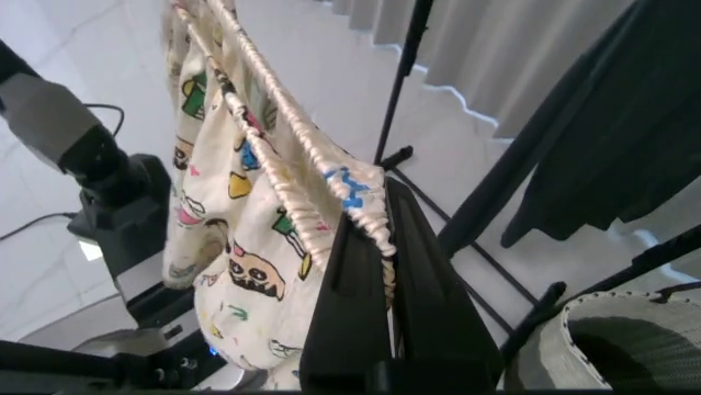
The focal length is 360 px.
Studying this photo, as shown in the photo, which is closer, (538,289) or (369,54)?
(538,289)

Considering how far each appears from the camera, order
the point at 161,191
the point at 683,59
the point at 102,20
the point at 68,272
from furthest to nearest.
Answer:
the point at 102,20 > the point at 68,272 > the point at 161,191 > the point at 683,59

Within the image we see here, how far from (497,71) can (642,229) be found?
2.629 feet

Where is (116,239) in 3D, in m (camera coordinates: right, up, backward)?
(-0.401, -0.072, -0.597)

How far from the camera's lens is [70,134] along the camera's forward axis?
465 millimetres

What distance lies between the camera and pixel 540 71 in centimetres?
129.2

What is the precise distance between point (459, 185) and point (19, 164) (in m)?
1.520

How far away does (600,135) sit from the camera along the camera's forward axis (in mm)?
628

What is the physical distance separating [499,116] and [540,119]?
103.6 cm

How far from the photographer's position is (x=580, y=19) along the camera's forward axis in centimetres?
112.0

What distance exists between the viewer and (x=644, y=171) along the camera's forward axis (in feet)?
2.259

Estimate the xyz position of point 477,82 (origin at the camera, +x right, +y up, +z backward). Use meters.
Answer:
(0.552, 0.498, -1.530)

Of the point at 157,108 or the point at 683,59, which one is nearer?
the point at 683,59

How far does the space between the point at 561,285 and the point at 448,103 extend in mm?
901

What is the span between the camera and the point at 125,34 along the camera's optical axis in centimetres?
156.1

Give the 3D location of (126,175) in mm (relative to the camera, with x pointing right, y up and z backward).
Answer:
(-378, 38, -589)

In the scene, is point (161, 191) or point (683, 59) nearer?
point (683, 59)

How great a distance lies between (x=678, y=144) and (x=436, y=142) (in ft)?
2.962

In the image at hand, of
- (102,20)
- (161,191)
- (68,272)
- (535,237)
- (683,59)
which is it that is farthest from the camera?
(102,20)

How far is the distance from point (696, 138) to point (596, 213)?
23.3 centimetres

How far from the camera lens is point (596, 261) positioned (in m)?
1.262

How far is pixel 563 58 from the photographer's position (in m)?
1.220

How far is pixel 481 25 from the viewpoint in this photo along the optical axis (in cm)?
142.4
